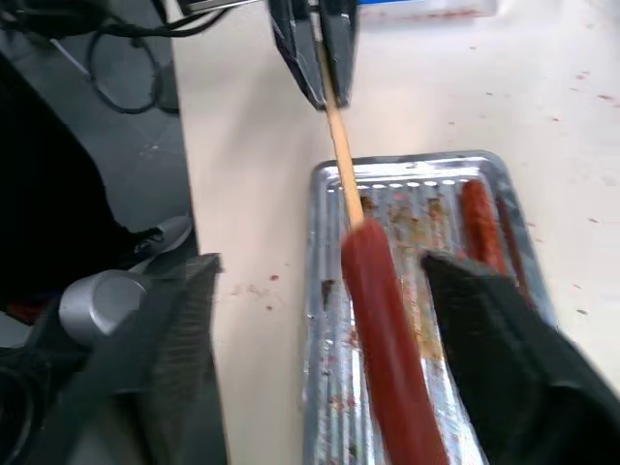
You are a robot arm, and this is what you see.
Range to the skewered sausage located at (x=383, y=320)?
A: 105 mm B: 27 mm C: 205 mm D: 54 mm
A
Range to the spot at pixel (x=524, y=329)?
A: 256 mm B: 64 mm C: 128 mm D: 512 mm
B
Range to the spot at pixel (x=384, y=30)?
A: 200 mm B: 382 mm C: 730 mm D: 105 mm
B
